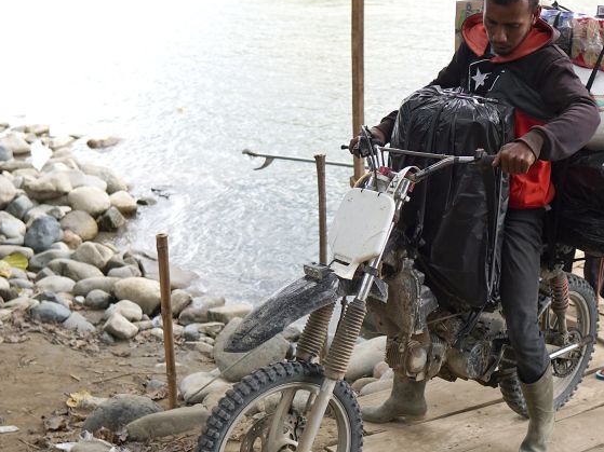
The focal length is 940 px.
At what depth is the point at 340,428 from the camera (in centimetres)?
332

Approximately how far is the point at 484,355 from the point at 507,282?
403mm

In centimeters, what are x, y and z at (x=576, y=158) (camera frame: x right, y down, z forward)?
(106, -26, 356)

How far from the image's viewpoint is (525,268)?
3.42 metres

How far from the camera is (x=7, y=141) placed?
14083mm

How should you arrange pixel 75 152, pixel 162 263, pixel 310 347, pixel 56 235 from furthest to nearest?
1. pixel 75 152
2. pixel 56 235
3. pixel 162 263
4. pixel 310 347

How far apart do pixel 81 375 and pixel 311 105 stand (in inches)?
411

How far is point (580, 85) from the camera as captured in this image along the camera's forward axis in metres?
3.24

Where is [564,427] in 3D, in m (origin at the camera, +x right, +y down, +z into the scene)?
(1.18, 0.91, 4.09)

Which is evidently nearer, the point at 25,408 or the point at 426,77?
the point at 25,408

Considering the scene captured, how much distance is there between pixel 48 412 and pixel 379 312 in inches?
113

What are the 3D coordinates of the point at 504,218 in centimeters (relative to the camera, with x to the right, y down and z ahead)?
(74, -3, 337)

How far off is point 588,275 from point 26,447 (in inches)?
122

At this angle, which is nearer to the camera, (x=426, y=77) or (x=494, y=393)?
(x=494, y=393)

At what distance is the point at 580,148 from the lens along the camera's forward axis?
3279mm

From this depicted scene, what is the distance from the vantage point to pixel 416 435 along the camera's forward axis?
3.99 metres

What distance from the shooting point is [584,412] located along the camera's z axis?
4259 millimetres

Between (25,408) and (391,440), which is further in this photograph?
(25,408)

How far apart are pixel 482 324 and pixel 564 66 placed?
41.7 inches

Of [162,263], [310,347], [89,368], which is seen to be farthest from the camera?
[89,368]

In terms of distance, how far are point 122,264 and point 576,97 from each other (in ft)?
22.1

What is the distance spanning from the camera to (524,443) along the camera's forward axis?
3784 mm

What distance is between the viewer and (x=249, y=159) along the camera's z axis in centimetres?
1411
